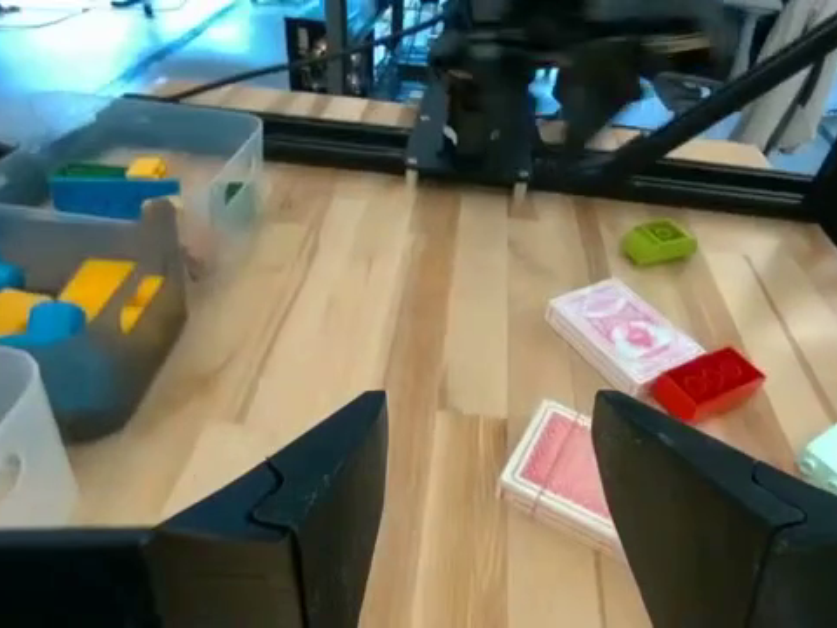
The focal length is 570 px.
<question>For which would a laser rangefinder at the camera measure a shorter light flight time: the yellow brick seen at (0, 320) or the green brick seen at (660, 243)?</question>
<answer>the yellow brick</answer>
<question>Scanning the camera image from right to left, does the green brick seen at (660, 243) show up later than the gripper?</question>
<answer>no</answer>
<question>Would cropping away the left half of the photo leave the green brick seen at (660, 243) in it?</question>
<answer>yes</answer>
